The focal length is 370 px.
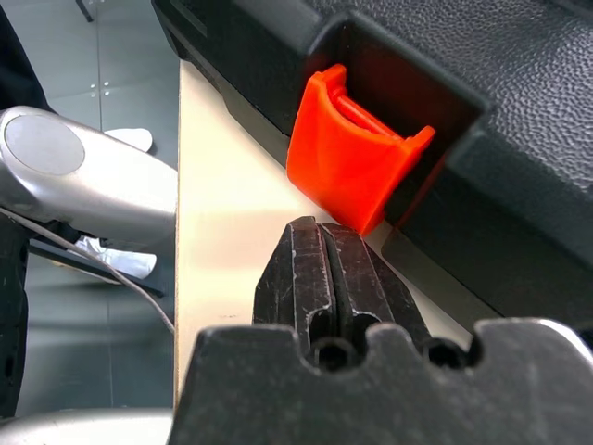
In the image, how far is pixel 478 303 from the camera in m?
0.09

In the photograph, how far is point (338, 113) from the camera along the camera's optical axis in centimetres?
7.3

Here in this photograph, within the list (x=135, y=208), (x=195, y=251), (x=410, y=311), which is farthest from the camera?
(x=135, y=208)

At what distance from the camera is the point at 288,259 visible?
72 mm

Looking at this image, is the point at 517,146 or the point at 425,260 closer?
the point at 517,146

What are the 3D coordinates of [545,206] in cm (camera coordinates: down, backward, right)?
(-0.3, -6.5, 4.5)

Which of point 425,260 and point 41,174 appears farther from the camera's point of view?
point 41,174

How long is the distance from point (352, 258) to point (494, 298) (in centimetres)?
3.4

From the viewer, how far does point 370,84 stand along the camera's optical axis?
3.16 inches

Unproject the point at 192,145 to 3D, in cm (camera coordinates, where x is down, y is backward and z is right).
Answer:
(-2.7, -13.3, -3.5)

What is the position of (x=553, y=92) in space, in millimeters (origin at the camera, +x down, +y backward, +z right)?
(-24, -67, 48)

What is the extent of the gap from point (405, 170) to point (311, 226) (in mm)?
25

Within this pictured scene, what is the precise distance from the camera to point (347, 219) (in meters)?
0.09

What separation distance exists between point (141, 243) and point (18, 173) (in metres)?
0.13

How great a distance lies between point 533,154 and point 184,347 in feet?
0.31

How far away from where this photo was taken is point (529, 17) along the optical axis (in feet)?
0.24

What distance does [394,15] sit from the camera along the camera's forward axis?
7.6 centimetres

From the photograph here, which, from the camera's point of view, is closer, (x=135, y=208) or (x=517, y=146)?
(x=517, y=146)

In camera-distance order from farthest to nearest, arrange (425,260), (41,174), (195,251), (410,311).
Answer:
(41,174)
(195,251)
(425,260)
(410,311)

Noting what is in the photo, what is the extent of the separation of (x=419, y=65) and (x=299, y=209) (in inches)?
2.41

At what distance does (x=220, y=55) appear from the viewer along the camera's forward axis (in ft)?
0.34

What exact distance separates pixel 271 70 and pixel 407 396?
2.90 inches

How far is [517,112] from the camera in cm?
6.6
